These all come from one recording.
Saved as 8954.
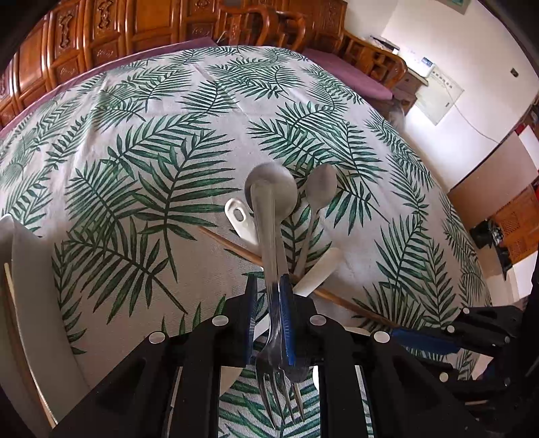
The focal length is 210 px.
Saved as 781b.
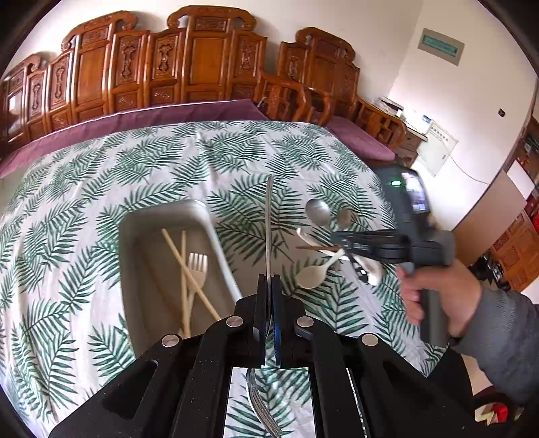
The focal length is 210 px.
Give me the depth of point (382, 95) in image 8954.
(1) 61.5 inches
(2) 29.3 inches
(2)
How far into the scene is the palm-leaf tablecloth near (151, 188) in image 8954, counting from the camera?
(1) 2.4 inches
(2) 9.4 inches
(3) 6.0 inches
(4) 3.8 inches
(3)
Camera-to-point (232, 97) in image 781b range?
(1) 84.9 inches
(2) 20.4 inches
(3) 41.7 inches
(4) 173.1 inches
(3)
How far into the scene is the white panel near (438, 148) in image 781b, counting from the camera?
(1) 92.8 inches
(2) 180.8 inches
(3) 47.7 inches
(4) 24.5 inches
(3)
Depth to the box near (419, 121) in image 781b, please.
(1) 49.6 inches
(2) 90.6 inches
(1)
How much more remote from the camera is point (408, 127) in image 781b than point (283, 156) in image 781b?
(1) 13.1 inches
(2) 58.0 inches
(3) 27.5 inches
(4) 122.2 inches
(3)
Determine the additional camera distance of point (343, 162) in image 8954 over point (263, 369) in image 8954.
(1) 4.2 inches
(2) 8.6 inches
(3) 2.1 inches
(1)
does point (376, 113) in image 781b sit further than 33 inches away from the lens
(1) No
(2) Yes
(2)
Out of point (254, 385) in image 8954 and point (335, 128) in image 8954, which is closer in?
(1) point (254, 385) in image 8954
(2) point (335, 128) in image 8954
(1)
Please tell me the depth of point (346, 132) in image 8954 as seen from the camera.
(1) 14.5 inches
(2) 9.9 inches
(2)
